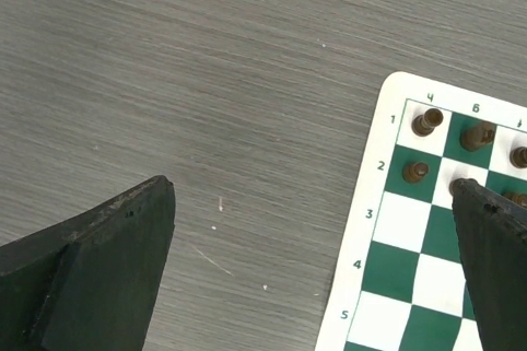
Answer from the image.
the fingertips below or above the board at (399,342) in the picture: Above.
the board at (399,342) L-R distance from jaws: Right: 6 cm.
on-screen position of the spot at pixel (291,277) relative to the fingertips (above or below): Below.
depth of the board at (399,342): 33 cm.
